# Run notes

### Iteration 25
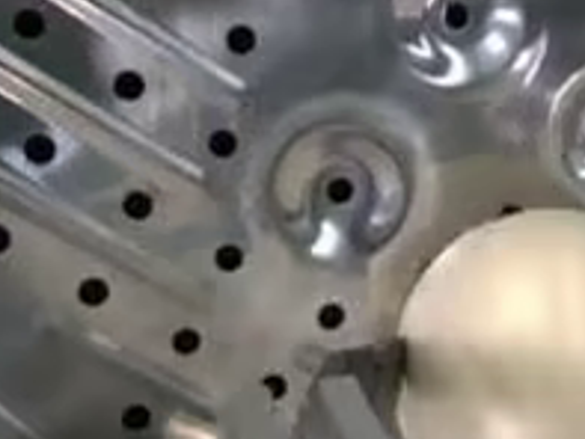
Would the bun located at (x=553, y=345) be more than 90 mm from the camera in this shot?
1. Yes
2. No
1.

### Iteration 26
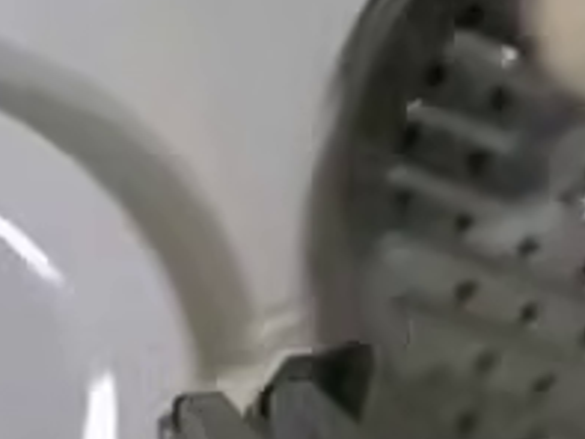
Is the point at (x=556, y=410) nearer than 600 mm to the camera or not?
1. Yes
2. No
1.
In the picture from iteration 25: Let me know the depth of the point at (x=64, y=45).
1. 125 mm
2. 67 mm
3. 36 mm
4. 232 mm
4.
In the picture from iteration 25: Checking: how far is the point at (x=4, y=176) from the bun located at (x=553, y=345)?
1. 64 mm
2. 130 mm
2.
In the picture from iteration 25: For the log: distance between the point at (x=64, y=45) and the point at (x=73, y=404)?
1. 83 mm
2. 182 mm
1.
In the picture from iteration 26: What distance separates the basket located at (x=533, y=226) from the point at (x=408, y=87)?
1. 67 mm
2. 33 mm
1.
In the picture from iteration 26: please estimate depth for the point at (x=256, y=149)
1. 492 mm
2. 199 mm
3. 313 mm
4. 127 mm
1.
